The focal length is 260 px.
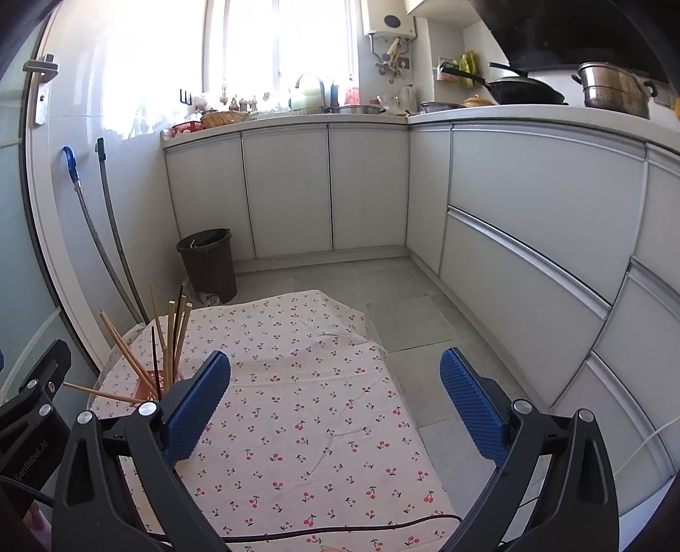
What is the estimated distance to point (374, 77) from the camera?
4.440ft

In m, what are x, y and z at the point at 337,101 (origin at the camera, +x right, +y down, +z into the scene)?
(0.015, -1.148, 1.395)

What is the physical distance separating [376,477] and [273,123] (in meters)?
1.25

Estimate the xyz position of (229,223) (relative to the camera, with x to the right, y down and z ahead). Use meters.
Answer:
(-0.517, -0.281, 1.191)

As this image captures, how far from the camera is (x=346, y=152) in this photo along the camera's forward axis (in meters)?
1.12

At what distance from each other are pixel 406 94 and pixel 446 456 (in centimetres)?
184.4

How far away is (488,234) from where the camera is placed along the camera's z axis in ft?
2.30

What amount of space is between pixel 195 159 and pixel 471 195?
117.4 centimetres

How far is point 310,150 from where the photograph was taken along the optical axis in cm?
109.1

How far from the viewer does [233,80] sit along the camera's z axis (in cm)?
132.1

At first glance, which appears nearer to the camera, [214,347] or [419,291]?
[214,347]

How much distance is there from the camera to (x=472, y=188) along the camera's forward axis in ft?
2.43

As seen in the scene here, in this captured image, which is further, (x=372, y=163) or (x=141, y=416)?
(x=372, y=163)

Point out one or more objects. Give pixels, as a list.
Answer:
- black cable (340,528)

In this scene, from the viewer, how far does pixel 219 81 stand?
1308 millimetres

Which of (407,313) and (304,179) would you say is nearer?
(407,313)

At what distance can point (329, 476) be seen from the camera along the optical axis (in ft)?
0.90

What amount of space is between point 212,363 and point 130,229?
3.220 feet
